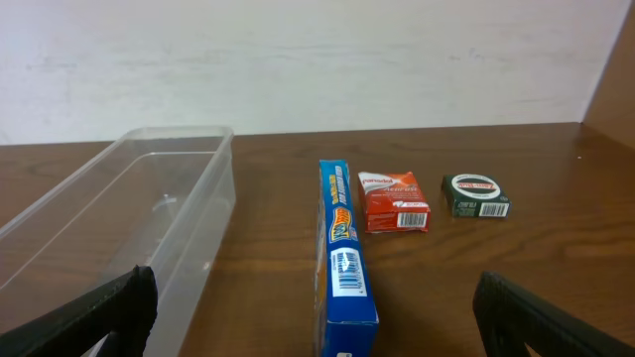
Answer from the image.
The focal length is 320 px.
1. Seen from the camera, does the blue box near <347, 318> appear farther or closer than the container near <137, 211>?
closer
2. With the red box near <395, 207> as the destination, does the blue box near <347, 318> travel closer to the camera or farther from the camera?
farther
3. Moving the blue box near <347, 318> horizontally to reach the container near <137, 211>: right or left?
left
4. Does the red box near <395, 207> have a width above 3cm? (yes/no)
yes
